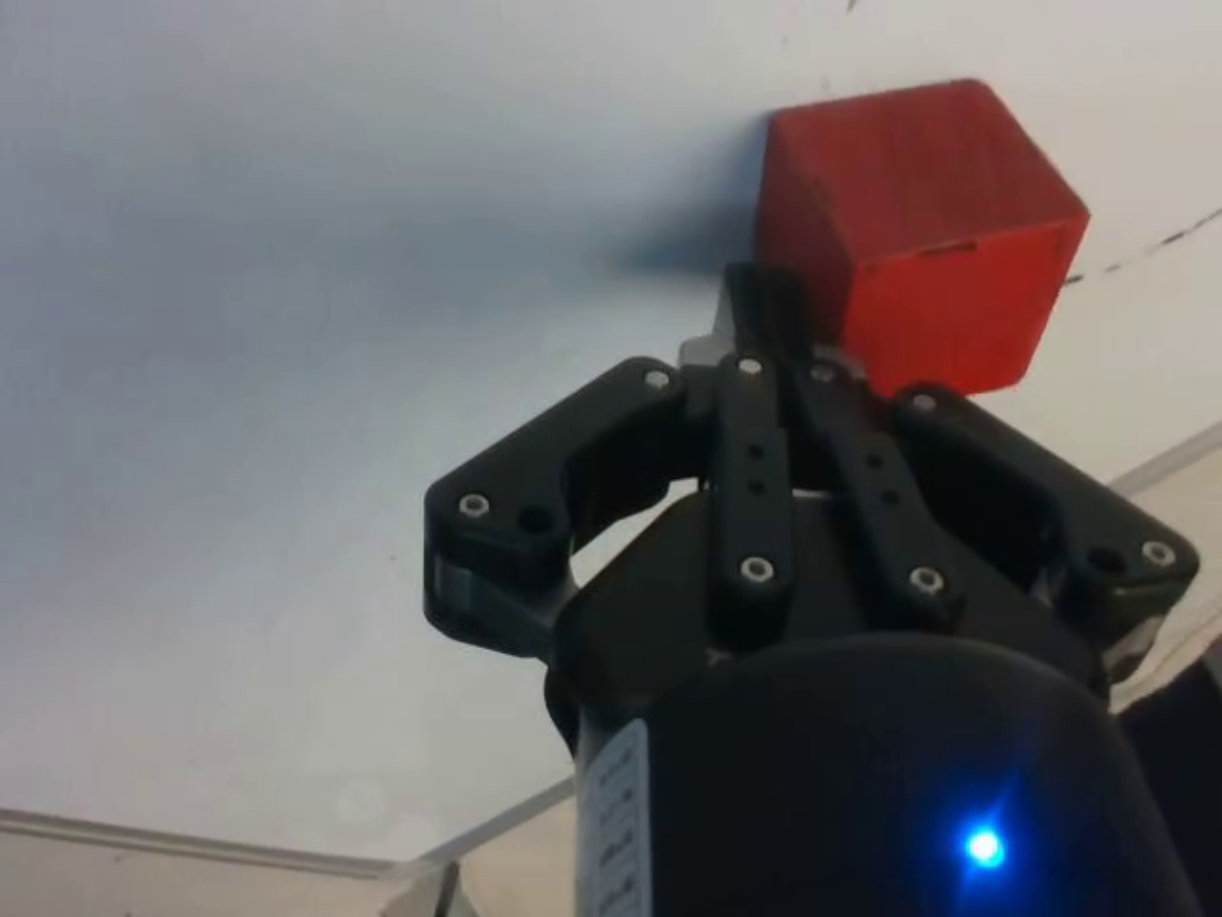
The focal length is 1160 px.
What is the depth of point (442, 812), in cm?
53.3
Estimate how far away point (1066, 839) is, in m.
0.106
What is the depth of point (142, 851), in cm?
48.0
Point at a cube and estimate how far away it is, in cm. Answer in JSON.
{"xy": [913, 226], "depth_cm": 22.0}
